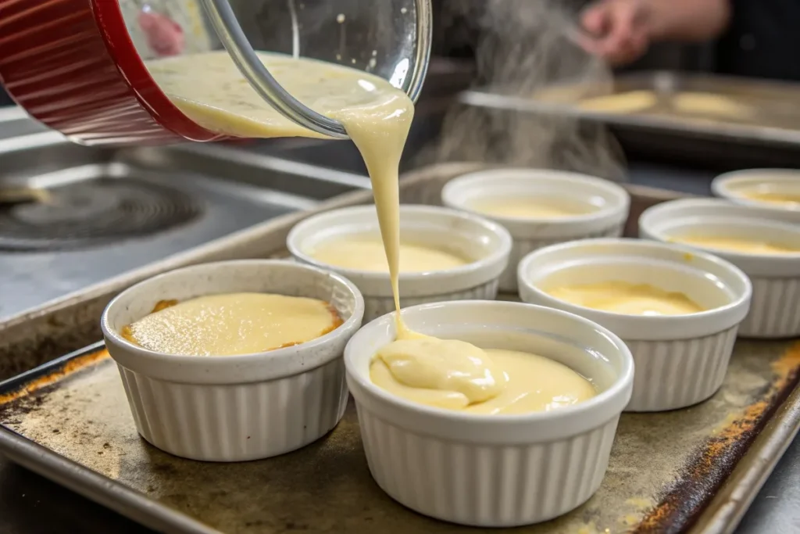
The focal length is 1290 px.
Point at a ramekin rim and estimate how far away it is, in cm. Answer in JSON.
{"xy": [487, 418], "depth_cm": 39.2}
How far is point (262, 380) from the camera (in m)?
0.436
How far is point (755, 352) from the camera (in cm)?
54.4
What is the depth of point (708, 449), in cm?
45.8
